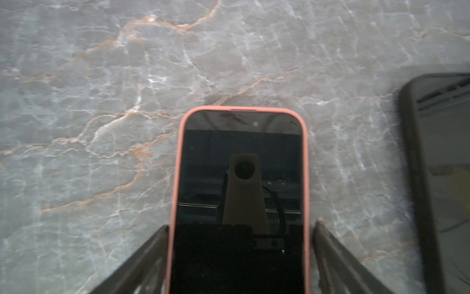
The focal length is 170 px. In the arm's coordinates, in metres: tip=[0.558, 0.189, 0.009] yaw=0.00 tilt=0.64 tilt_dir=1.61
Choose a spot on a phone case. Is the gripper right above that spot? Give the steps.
Phone case: at (226, 108)
Spot straight below the gripper: (239, 236)
Gap right in the picture ≈ -0.008 m
Gap up in the picture ≈ 0.068 m
Picture right, in the arm's axes = (cos(yaw), sin(yaw)) = (cos(0.00), sin(0.00)) = (1.000, 0.000)
Picture up, in the arm's axes = (-sin(yaw), cos(yaw)) = (0.000, 1.000)
Move = gap right * picture right + gap up * picture up = -0.008 * (1.000, 0.000) + 0.068 * (0.000, 1.000) = (-0.008, 0.068) m
Target = tip + move = (0.558, 0.189) + (-0.008, 0.068) = (0.550, 0.257) m
Length of the move = sqrt((-0.008)^2 + 0.068^2) = 0.068 m
Lined up (within 0.02 m)? 0.068 >= 0.02, so no
